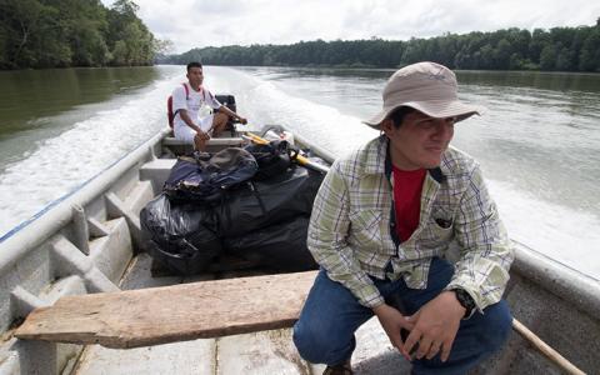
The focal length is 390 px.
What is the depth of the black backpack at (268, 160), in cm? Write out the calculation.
Endpoints: (247, 150), (296, 151)
Physical size ≈ 32.5 cm
Size in pixels = √((296 - 247)² + (151 - 150)²) = 49 px
Depth = focal length × physical size / size in pixels = 390 × 32.5 / 49 = 258.7 cm
